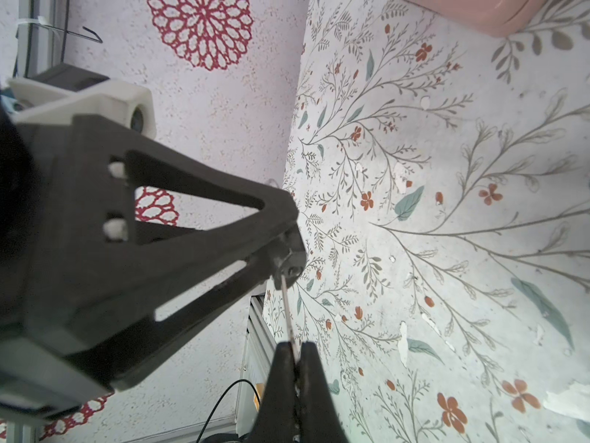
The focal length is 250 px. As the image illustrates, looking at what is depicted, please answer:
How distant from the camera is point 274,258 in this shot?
0.112 meters

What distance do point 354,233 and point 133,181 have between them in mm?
214

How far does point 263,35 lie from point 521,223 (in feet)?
1.668

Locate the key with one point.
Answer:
[287, 306]

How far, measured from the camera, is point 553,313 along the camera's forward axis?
0.122 m

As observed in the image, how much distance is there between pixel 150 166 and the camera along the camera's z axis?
0.289ft

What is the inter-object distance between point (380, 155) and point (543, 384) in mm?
182

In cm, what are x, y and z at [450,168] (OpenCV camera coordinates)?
(11.1, -3.5, 17.4)

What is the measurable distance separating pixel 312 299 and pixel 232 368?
0.376 meters

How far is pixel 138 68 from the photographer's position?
401 millimetres

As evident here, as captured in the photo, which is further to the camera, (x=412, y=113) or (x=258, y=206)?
(x=412, y=113)

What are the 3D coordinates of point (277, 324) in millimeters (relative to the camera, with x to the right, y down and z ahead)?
(-30, 162, 421)

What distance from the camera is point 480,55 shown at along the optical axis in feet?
0.529

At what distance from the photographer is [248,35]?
45.9cm

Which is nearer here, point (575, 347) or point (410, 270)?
point (575, 347)

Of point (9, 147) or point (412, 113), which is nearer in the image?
point (9, 147)

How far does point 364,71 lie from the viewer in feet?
0.884

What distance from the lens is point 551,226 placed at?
125mm
